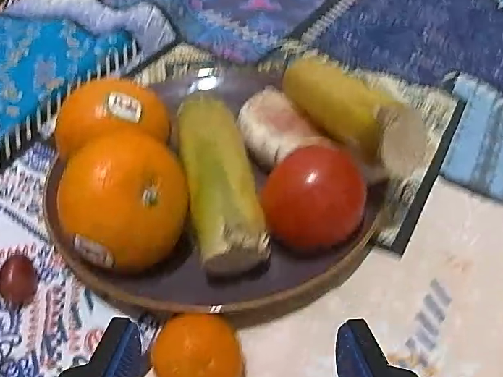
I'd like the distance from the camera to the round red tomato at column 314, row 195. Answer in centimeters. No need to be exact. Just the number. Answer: 19
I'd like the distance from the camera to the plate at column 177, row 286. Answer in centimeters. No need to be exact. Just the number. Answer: 21
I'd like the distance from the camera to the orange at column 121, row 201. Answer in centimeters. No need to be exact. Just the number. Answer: 18
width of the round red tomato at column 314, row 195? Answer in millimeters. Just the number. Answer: 47
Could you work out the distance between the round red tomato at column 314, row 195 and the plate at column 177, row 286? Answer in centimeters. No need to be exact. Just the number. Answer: 7
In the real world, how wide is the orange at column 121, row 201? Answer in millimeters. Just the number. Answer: 61
